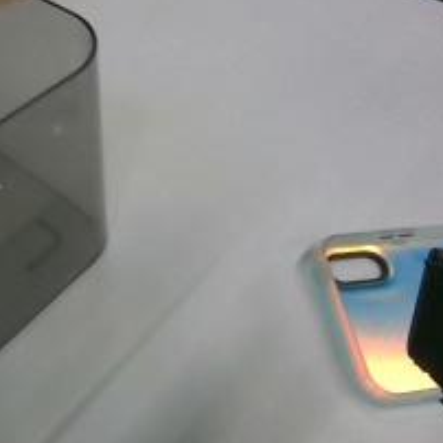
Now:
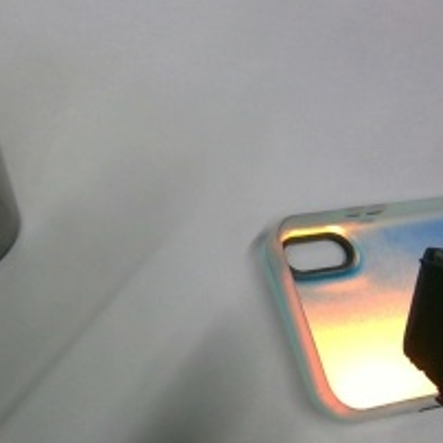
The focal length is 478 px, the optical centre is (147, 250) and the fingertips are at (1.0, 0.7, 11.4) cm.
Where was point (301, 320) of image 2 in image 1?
[344, 321]
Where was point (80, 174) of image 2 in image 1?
[154, 198]
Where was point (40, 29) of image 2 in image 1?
[119, 80]
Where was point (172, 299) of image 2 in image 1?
[233, 301]
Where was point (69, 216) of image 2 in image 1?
[146, 232]
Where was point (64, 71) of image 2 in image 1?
[140, 114]
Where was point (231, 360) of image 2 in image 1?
[284, 352]
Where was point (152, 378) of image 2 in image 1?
[216, 365]
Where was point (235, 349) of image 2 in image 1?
[287, 344]
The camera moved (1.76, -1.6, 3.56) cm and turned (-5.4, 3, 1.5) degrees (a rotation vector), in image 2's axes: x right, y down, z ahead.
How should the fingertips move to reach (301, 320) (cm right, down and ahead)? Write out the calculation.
Same point in image 1: (344, 321)
Lens distortion: small
With the camera's turn undone = (344, 321) rotated by (5.4, -3, -1.5) degrees = (315, 270)
Shift in y = 270 − 320 = -50 px
Pixels from centre = 270 − 250 = 20 px
Depth = (focal length × move down − pixels from centre × move ahead) ÷ shift = (478 × (-1.6) − 20 × 3.56) ÷ (-50) = (-764.8 − 71.2) ÷ (-50) = -836 ÷ (-50) = 16.7 cm
Right of the camera = (x − centre x) × depth ÷ focal length = (301 − 147) × 16.7 ÷ 478 = 5.4 cm
Down from the camera = (y − centre y) × depth ÷ focal length = (320 − 250) × 16.7 ÷ 478 = 2.4 cm
From the fingertips = (right, down, depth) − fingertips = (5.4, 2.4, 16.7) − (1.0, 0.7, 11.4) = (4.4, 1.7, 5.3) cm
Would closing now pinch that exact spot? no
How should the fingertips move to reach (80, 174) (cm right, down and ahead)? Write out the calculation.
Same point in image 1: (154, 198)
Lens distortion: small
With the camera's turn undone = (154, 198) rotated by (5.4, -3, -1.5) degrees = (127, 152)
Shift in x = 127 − 80 = 47 px
Pixels from centre = 127 − 147 = -20 px
Depth = (focal length × move right − pixels from centre × move ahead) ÷ shift = (478 × 1.76 − (-20) × 3.56) ÷ 47 = (841.28 − (-71.2)) ÷ 47 = 912.48 ÷ 47 = 19.4 cm
Right of the camera = (x − centre x) × depth ÷ focal length = (80 − 147) × 19.4 ÷ 478 = -2.7 cm
Down from the camera = (y − centre y) × depth ÷ focal length = (174 − 250) × 19.4 ÷ 478 = -3.1 cm
From the fingertips = (right, down, depth) − fingertips = (-2.7, -3.1, 19.4) − (1.0, 0.7, 11.4) = (-3.7, -3.8, 8.0) cm
Would closing now pinch that exact spot? no
